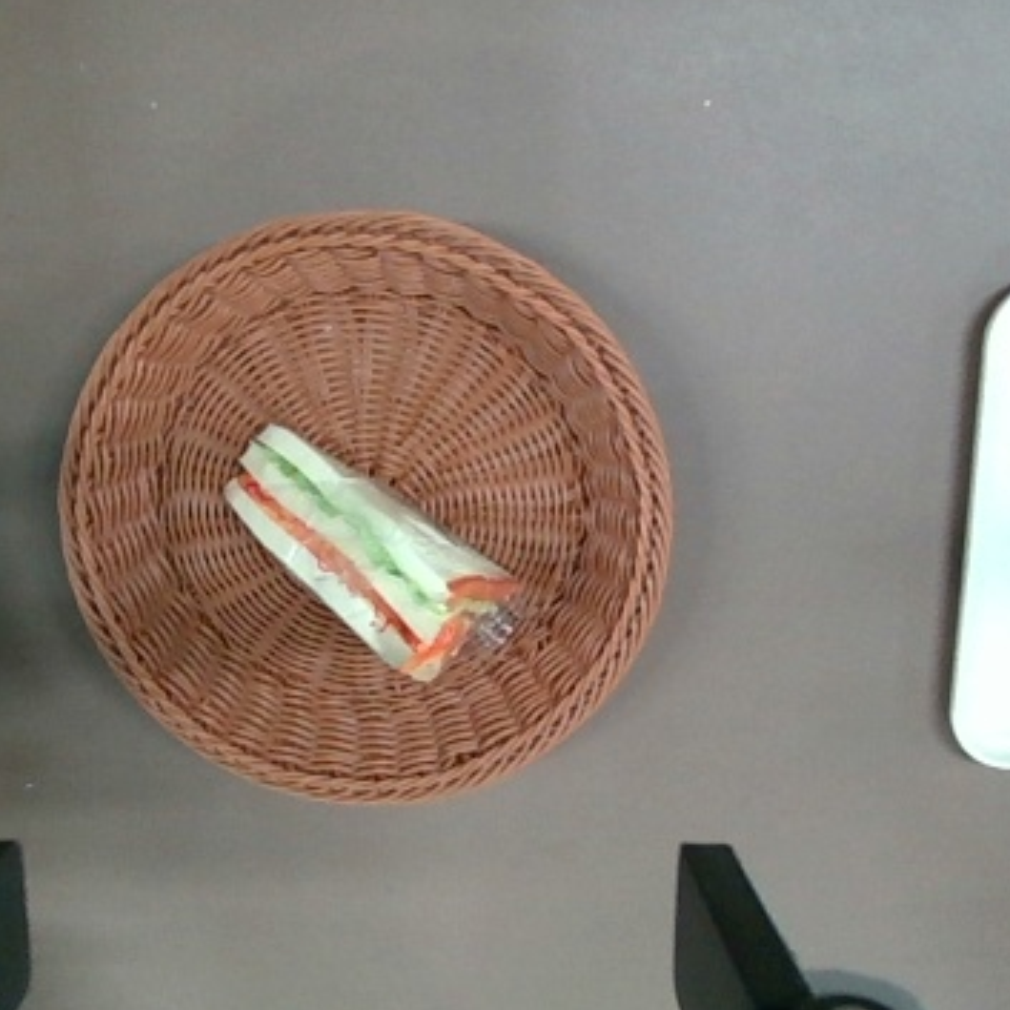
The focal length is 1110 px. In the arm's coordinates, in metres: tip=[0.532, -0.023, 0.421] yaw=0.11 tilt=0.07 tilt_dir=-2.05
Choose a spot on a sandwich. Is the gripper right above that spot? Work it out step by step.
Sandwich: pixel (370, 556)
Where the gripper would land: (443, 432)
Offset right in the image ≈ -0.030 m
Offset up in the image ≈ -0.042 m
Image right, in the arm's axes = (cos(yaw), sin(yaw)) = (cos(0.11), sin(0.11)) = (0.994, 0.110)
Image up, in the arm's axes = (-sin(yaw), cos(yaw)) = (-0.110, 0.994)
Move = offset right × image right + offset up × image up = -0.030 × (0.994, 0.110) + (-0.042) × (-0.110, 0.994) = (-0.025, -0.045) m
Target = tip + move = (0.532, -0.023) + (-0.025, -0.045) = (0.507, -0.068) m
Distance to move = √((-0.025)² + (-0.045)²) = 0.051 m
Lined up (within 0.02 m)? 0.051 ≥ 0.02, so no
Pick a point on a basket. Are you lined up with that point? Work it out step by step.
Basket: pixel (161, 630)
Where the gripper would land: (443, 432)
Offset right in the image ≈ -0.146 m
Offset up in the image ≈ -0.101 m
Image right, in the arm's axes = (cos(yaw), sin(yaw)) = (cos(0.11), sin(0.11)) = (0.994, 0.110)
Image up, in the arm's axes = (-sin(yaw), cos(yaw)) = (-0.110, 0.994)
Move = offset right × image right + offset up × image up = -0.146 × (0.994, 0.110) + (-0.101) × (-0.110, 0.994) = (-0.134, -0.116) m
Target = tip + move = (0.532, -0.023) + (-0.134, -0.116) = (0.398, -0.139) m
Distance to move = √((-0.134)² + (-0.116)²) = 0.177 m
Lined up (within 0.02 m)? 0.177 ≥ 0.02, so no
